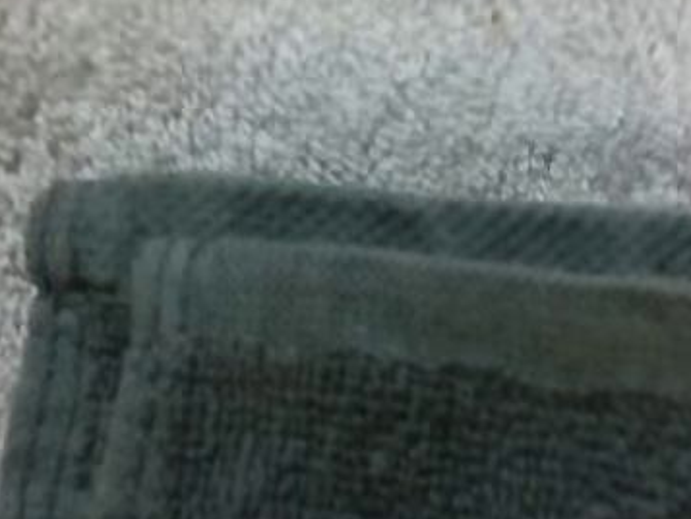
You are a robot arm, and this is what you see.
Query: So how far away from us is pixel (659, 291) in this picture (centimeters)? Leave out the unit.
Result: 10.3
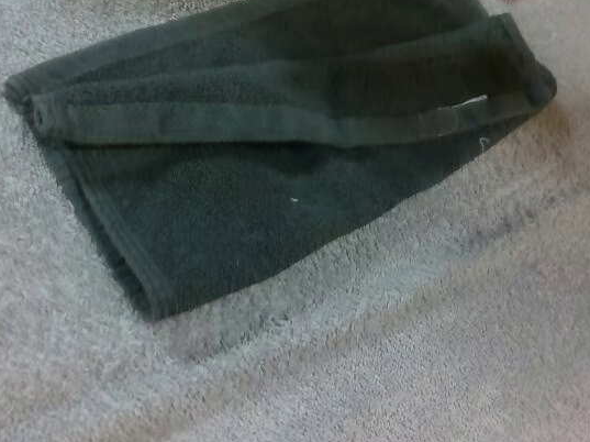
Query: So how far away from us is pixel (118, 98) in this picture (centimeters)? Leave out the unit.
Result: 29.6
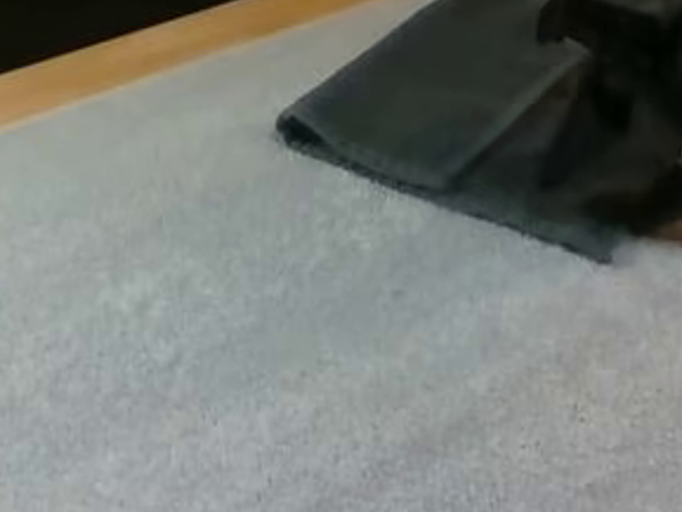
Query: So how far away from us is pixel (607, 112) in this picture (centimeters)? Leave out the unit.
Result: 61.3
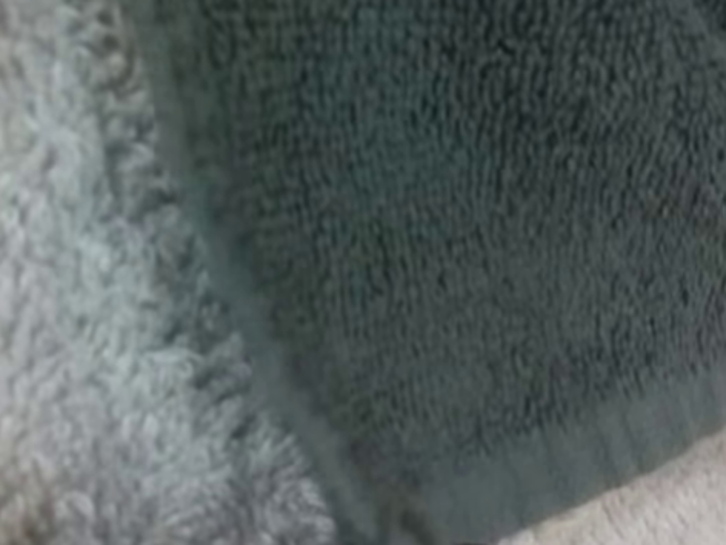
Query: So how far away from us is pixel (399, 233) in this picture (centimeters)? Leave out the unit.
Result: 11.2
